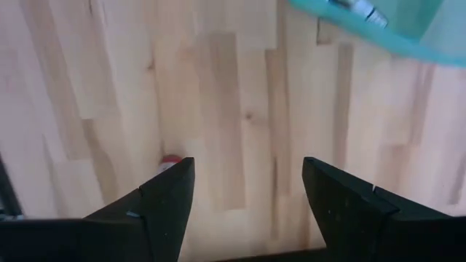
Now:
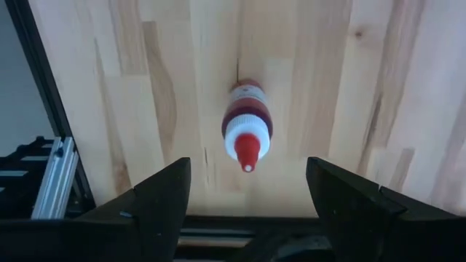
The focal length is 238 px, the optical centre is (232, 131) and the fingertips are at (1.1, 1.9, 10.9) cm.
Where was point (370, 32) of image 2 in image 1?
[257, 114]
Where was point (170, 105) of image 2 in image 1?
[110, 179]
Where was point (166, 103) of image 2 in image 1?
[107, 179]
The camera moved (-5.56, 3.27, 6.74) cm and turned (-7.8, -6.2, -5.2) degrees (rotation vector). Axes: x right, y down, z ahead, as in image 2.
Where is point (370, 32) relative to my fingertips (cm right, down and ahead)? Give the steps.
Same point in image 1: (257, 114)
Lens distortion: small
Corrected for the turn = (257, 114) rotated by (7.8, 6.2, 5.2) degrees = (287, 84)
Disparity in x = 287 - 370 = -83 px
Pixels from centre = 287 - 232 = 55 px
Depth = (focal length * move right - pixels from centre * move ahead) / disparity = (238 * (-5.56) - 55 * 6.74) / (-83) = (-1323.28 - 370.7) / (-83) = -1693.98 / (-83) = 20.4 cm
Right of the camera ≈ 12.1 cm
Down from the camera ≈ -8.6 cm
From the fingertips = (right, down, depth) - fingertips = (12.1, -8.6, 20.4) - (1.1, 1.9, 10.9) = (11.0, -10.5, 9.5) cm
Would the fingertips close on that exact spot? no
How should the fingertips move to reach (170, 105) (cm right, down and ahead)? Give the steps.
Same point in image 1: (110, 179)
Lens distortion: small
Corrected for the turn = (110, 179) rotated by (7.8, 6.2, 5.2) degrees = (140, 135)
Disparity in x = 140 - 170 = -30 px
Pixels from centre = 140 - 232 = -92 px
Depth = (focal length * move right - pixels from centre * move ahead) / disparity = (238 * (-5.56) - (-92) * 6.74) / (-30) = (-1323.28 - (-620.08)) / (-30) = -703.2 / (-30) = 23.4 cm
Right of the camera = (x - centre x) * depth / focal length = (170 - 232) * 23.4 / 238 = -6.1 cm
Down from the camera = (y - centre y) * depth / focal length = (105 - 131) * 23.4 / 238 = -2.6 cm
From the fingertips = (right, down, depth) - fingertips = (-6.1, -2.6, 23.4) - (1.1, 1.9, 10.9) = (-7.2, -4.5, 12.5) cm
Would the fingertips close on that exact spot? no
